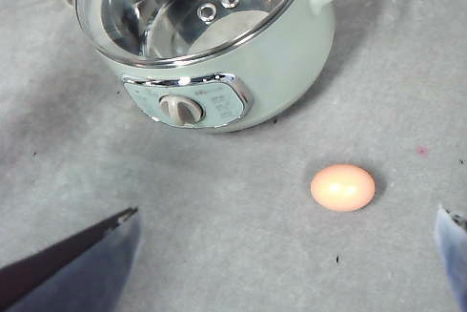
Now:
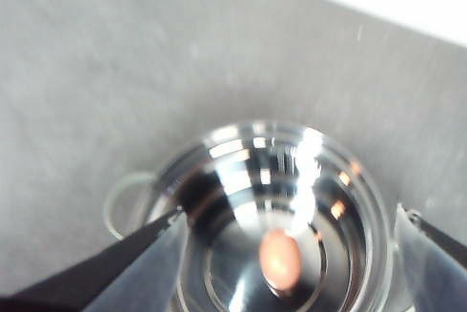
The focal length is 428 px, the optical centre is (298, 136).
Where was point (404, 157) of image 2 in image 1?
out of view
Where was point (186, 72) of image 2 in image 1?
out of view
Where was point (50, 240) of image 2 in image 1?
[39, 86]
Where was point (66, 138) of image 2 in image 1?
[41, 13]
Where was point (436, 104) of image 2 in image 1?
out of view
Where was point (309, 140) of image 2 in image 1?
out of view
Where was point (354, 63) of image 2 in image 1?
out of view
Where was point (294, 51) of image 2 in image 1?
out of view
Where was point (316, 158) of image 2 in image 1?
out of view
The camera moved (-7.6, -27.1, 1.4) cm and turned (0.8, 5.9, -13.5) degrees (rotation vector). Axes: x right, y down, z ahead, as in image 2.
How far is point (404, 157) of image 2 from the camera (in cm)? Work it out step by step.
Match in image 1: out of view, so can't triangulate
Estimated depth ≈ 57.6 cm
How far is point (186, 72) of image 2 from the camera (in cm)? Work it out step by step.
Match in image 1: out of view, so can't triangulate
Estimated depth ≈ 64.6 cm
